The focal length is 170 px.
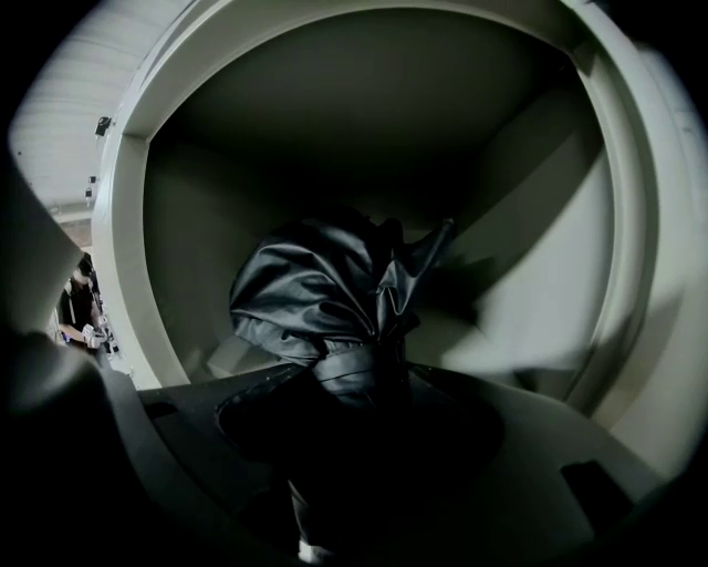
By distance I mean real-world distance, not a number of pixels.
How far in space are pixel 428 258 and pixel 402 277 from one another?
1.7 centimetres

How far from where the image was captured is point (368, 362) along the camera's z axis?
74mm

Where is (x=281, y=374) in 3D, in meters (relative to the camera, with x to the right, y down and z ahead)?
(-0.036, 0.044, 0.071)

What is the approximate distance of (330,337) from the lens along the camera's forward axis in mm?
77

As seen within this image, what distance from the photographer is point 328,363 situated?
78 millimetres

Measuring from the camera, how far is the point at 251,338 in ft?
0.290

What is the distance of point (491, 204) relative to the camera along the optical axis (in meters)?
0.161

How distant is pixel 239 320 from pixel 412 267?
0.105m

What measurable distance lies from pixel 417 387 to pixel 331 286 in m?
0.065

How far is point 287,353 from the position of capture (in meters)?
0.082

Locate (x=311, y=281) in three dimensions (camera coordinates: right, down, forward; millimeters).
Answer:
(-21, 0, 78)

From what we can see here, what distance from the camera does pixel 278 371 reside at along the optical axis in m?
0.073

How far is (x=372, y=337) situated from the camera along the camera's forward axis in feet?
0.252

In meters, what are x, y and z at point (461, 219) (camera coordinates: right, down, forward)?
(0.179, -0.106, 0.247)

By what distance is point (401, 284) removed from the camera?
78 millimetres
